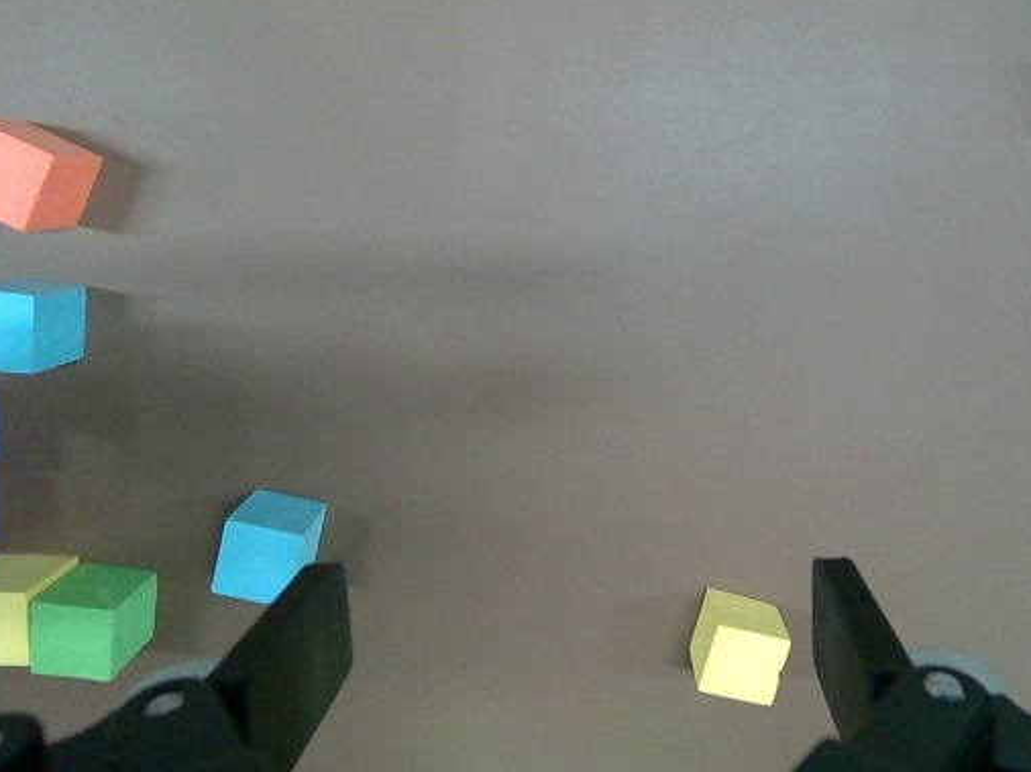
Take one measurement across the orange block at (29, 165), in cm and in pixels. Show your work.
Physical size: about 7.5 cm
Edges: (6, 225), (44, 130)
Size in pixels = sqrt((44 - 6)^2 + (225 - 130)^2) = 102 px
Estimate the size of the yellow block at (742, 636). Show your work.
Physical size: about 7.8 cm
Edges: (726, 696), (753, 600)
Size in pixels = sqrt((753 - 726)^2 + (696 - 600)^2) = 100 px
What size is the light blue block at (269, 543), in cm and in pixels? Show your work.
Physical size: about 8.3 cm
Edges: (257, 602), (280, 493)
Size in pixels = sqrt((280 - 257)^2 + (602 - 493)^2) = 111 px
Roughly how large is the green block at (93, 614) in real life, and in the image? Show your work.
Physical size: about 8.7 cm
Edges: (93, 565), (93, 679)
Size in pixels = 679 - 565 = 114 px
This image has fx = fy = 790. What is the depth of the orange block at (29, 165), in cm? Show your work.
Depth = focal length * physical size / size in pixels = 790 * 7.5 / 102 = 58.1 cm
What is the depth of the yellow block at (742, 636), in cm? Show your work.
Depth = focal length * physical size / size in pixels = 790 * 7.8 / 100 = 61.6 cm
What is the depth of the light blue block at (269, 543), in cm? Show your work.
Depth = focal length * physical size / size in pixels = 790 * 8.3 / 111 = 59.1 cm
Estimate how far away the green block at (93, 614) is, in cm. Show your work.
Depth = focal length * physical size / size in pixels = 790 * 8.7 / 114 = 60.3 cm
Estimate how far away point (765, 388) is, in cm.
65.5
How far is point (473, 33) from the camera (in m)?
0.606
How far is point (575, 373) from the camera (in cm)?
64.6
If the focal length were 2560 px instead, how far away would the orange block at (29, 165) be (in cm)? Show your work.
Depth = focal length * physical size / size in pixels = 2560 * 7.5 / 102 = 188.2 cm
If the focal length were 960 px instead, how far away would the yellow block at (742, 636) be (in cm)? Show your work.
Depth = focal length * physical size / size in pixels = 960 * 7.8 / 100 = 74.9 cm
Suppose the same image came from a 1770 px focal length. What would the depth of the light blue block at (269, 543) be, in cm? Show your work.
Depth = focal length * physical size / size in pixels = 1770 * 8.3 / 111 = 132.4 cm
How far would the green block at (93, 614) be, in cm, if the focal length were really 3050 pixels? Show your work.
Depth = focal length * physical size / size in pixels = 3050 * 8.7 / 114 = 232.8 cm
